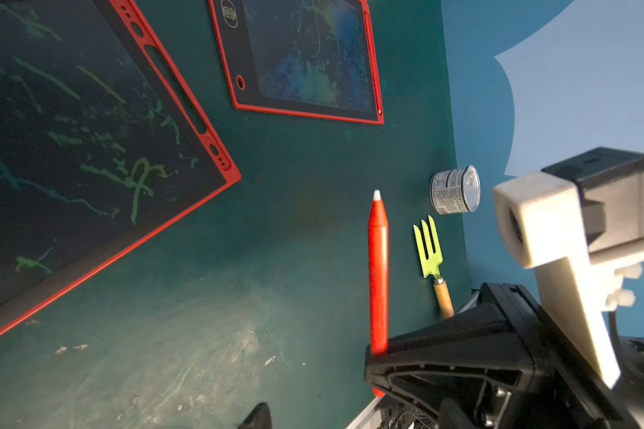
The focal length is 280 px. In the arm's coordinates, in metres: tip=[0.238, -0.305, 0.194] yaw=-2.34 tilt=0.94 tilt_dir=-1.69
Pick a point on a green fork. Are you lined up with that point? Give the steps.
Green fork: pixel (428, 249)
Going straight down, the gripper lands at: (184, 323)
Offset right in the picture ≈ 0.368 m
Offset up in the picture ≈ 0.058 m
Picture right, in the arm's axes = (cos(yaw), sin(yaw)) = (cos(-2.34), sin(-2.34)) = (-0.696, -0.718)
Picture up, in the arm's axes = (-sin(yaw), cos(yaw)) = (0.718, -0.696)
Move = offset right · picture right + offset up · picture up = 0.368 · (-0.696, -0.718) + 0.058 · (0.718, -0.696) = (-0.214, -0.305) m
Goal = tip + move = (0.238, -0.305) + (-0.214, -0.305) = (0.024, -0.610) m
Length of the move = √((-0.214)² + (-0.305)²) = 0.373 m
Lined up (within 0.02 m)? 0.373 ≥ 0.02, so no
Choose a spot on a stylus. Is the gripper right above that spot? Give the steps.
Stylus: pixel (377, 279)
Going straight down, the gripper lands at: (184, 323)
Offset right in the picture ≈ 0.035 m
Offset up in the picture ≈ 0.036 m
Picture right, in the arm's axes = (cos(yaw), sin(yaw)) = (cos(-2.34), sin(-2.34)) = (-0.696, -0.718)
Picture up, in the arm's axes = (-sin(yaw), cos(yaw)) = (0.718, -0.696)
Move = offset right · picture right + offset up · picture up = 0.035 · (-0.696, -0.718) + 0.036 · (0.718, -0.696) = (0.001, -0.050) m
Goal = tip + move = (0.238, -0.305) + (0.001, -0.050) = (0.239, -0.355) m
Length of the move = √(0.001² + (-0.050)²) = 0.050 m
Lined up (within 0.02 m)? 0.050 ≥ 0.02, so no
